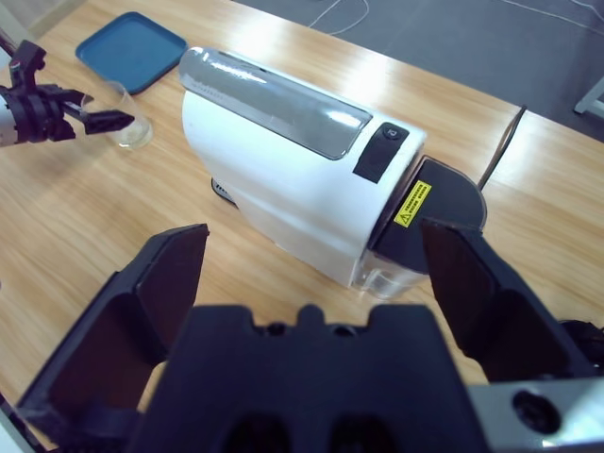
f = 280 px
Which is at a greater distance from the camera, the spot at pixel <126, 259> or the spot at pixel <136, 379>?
The spot at pixel <126, 259>.
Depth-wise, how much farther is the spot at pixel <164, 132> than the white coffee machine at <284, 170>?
282 mm.
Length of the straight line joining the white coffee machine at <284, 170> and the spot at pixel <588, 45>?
2338 mm.
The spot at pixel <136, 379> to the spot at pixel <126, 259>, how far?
410 mm.
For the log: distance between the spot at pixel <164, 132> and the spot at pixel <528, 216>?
601 mm.
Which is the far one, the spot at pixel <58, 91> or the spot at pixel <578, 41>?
The spot at pixel <578, 41>.
